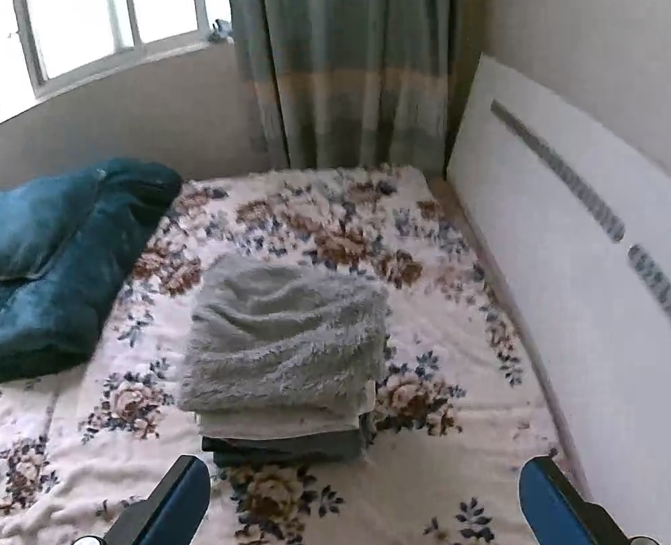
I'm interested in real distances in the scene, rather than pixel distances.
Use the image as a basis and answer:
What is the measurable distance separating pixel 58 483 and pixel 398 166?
56.31 inches

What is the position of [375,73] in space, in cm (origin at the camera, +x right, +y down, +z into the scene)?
(11.4, -64.1, 118.3)

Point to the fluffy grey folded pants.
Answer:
(289, 339)

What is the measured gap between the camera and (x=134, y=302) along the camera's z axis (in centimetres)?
102.1

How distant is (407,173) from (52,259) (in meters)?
1.196

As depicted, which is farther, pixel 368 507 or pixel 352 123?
pixel 352 123

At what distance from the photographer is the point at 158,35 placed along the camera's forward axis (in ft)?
4.367

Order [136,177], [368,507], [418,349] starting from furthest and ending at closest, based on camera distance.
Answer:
[136,177], [418,349], [368,507]

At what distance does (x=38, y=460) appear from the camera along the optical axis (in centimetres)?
66.1

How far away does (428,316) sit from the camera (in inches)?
35.94

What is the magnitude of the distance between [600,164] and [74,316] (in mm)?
1213

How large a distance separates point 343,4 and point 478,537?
4.636ft

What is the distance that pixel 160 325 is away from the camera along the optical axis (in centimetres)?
95.0

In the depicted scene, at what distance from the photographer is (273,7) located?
3.555ft

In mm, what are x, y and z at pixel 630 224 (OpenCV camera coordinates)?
(488, -103, 550)

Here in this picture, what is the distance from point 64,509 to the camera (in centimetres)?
57.3

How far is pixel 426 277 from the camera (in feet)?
3.309

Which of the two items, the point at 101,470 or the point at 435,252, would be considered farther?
the point at 435,252
